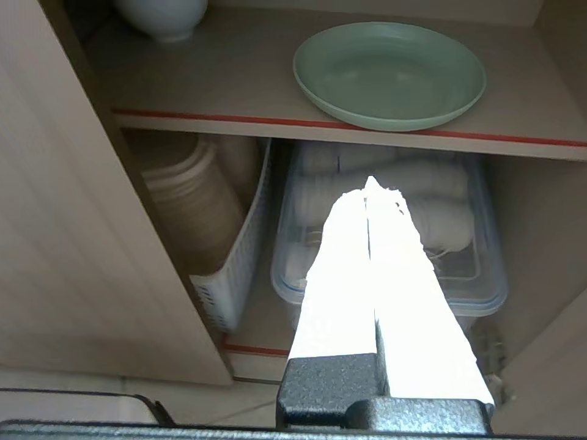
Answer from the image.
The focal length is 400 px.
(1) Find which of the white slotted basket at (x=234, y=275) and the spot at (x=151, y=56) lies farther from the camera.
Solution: The white slotted basket at (x=234, y=275)
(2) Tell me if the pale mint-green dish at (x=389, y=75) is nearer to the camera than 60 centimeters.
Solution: Yes
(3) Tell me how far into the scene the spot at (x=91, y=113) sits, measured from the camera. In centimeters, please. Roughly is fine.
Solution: 26 centimeters
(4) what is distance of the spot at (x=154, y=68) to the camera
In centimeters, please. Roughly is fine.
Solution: 46 centimeters
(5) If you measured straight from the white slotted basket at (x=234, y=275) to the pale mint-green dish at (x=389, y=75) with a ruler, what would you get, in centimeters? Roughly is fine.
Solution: 36 centimeters
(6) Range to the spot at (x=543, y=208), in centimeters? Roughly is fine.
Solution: 44 centimeters
